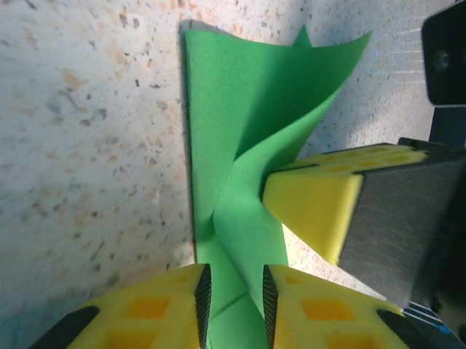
1. My fingers need to get to the green paper sheet near (x=240, y=109). Left or right, up or down, forward or back, by how much each?
0.1 cm right, then 4.7 cm up, then 3.3 cm forward
